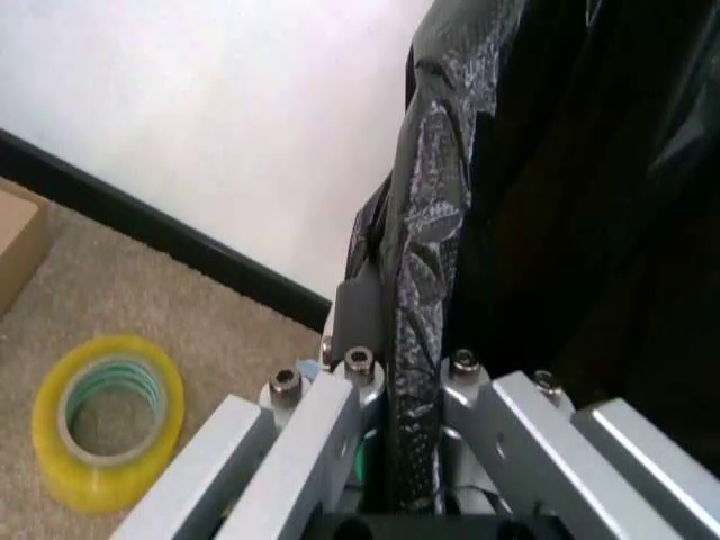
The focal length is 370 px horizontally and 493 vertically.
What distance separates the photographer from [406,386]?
3.50 inches

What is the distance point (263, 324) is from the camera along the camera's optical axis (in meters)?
0.536

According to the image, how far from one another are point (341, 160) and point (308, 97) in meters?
0.065

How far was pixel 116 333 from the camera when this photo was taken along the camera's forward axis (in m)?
0.429

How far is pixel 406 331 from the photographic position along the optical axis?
9.0cm

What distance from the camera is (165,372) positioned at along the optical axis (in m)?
0.395

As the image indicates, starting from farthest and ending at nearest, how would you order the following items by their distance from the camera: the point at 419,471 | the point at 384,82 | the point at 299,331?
the point at 299,331 > the point at 384,82 > the point at 419,471

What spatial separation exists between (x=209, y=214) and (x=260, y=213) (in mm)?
68

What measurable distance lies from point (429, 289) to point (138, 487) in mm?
366

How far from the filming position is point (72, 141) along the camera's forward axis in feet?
1.391

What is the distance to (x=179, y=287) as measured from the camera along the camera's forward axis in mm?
499

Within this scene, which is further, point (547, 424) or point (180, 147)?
point (180, 147)

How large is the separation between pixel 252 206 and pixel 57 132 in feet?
0.745

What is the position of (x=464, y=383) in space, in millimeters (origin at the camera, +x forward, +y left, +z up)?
(91, -27, -21)

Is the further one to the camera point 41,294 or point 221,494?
point 41,294

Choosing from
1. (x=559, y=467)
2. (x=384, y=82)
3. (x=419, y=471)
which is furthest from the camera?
(x=384, y=82)

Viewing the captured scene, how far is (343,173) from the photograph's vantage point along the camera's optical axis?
0.434 metres

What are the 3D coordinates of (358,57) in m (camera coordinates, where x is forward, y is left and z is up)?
(0.364, -0.001, 0.162)

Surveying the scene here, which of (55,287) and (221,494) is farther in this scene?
(55,287)

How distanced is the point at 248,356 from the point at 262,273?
8.8 cm

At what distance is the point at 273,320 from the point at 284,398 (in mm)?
473

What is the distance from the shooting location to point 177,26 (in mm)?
354

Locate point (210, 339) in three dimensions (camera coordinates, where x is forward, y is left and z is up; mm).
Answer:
(485, 195, -67)
